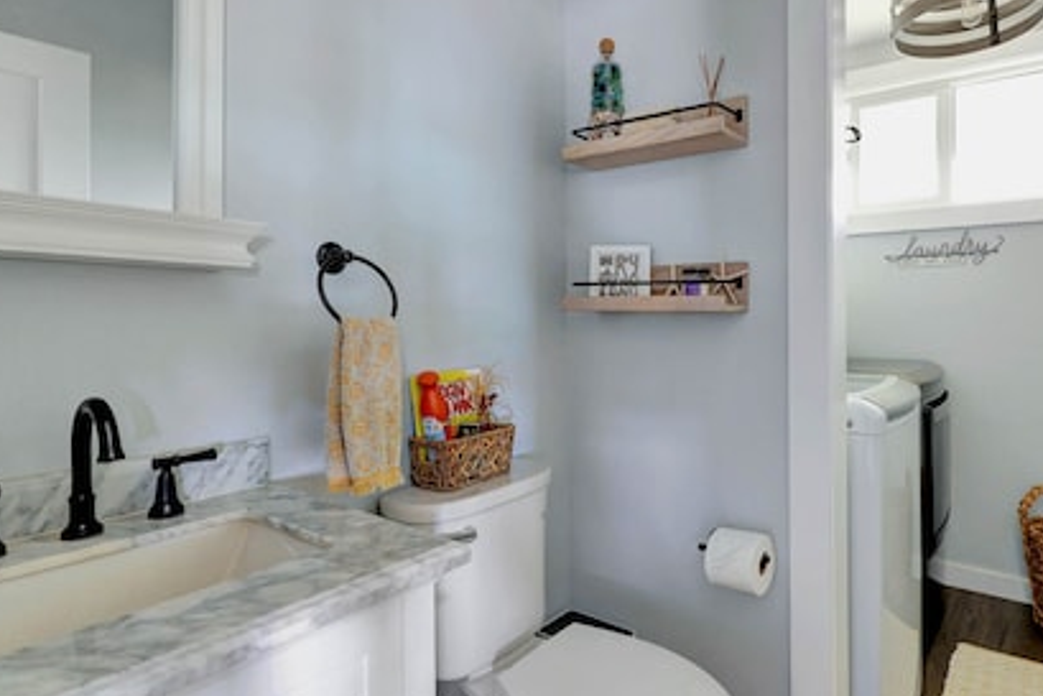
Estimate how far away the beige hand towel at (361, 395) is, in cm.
118.0
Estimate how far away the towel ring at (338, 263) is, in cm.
130.6
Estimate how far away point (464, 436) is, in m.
1.438
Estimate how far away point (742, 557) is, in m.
1.516
